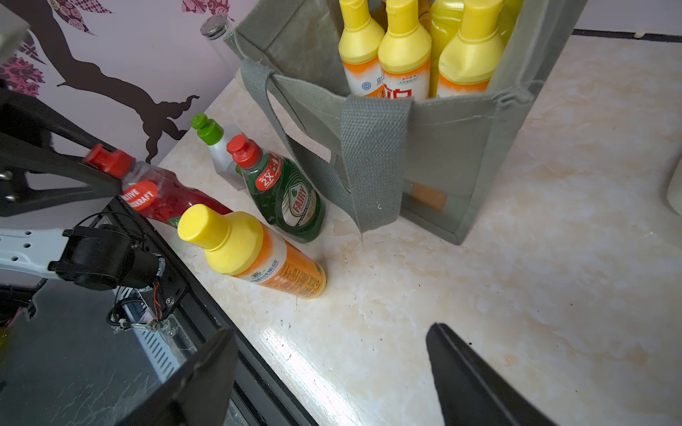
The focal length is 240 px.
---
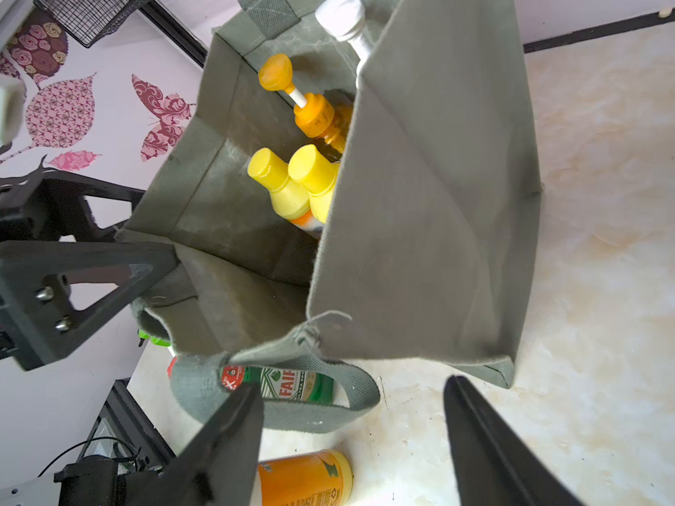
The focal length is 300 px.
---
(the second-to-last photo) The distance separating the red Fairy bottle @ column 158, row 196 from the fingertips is 0.229 metres.
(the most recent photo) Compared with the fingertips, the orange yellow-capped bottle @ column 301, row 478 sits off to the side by 0.050 metres to the left.
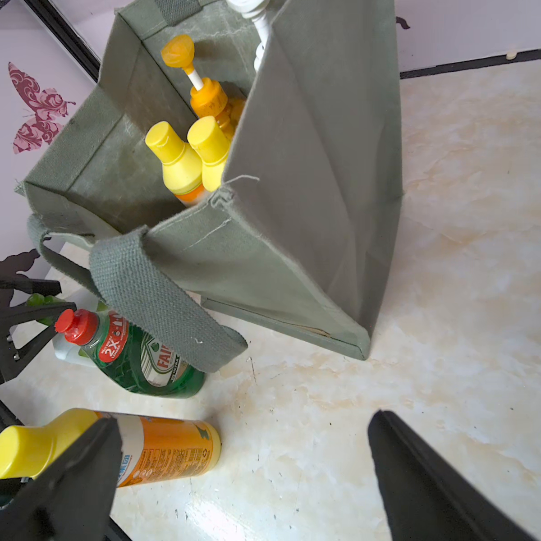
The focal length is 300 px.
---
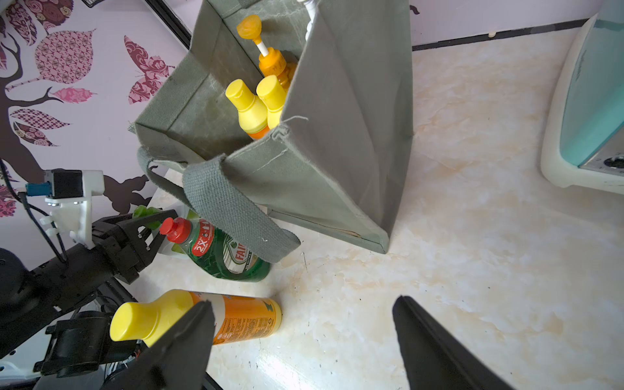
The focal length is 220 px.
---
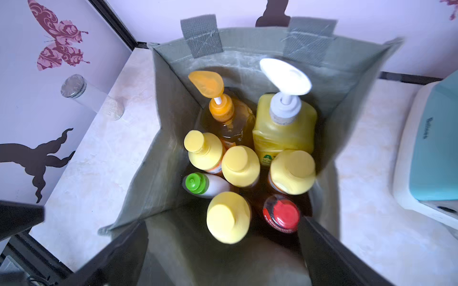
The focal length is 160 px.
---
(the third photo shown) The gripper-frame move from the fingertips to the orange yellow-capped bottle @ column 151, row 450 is 0.085 metres to the left, 0.172 metres down and 0.107 metres forward.
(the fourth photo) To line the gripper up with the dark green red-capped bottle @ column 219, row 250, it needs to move 0.127 metres to the left.
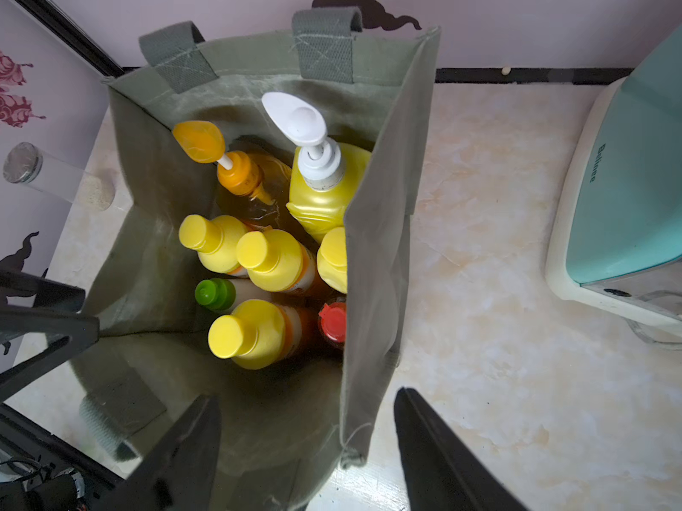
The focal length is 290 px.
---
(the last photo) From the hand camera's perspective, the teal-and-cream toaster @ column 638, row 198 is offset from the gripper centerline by 0.009 metres up.
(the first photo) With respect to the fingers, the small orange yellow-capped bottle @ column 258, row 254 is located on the left.
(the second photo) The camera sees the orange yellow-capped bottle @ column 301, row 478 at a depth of 0.284 metres.
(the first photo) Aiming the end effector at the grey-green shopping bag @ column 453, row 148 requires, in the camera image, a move up.
